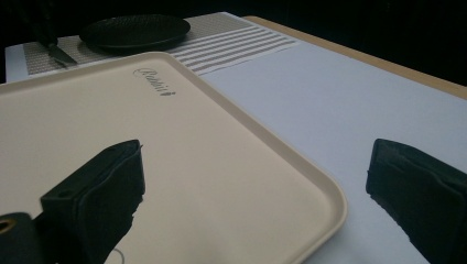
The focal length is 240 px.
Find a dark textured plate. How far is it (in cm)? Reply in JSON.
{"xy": [143, 31], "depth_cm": 50.8}
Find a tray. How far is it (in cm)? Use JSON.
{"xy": [242, 206], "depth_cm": 19.2}
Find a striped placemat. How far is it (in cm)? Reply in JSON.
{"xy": [224, 41], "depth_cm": 48.8}
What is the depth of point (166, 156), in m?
0.235
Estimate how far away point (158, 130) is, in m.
0.264
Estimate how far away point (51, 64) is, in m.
0.394
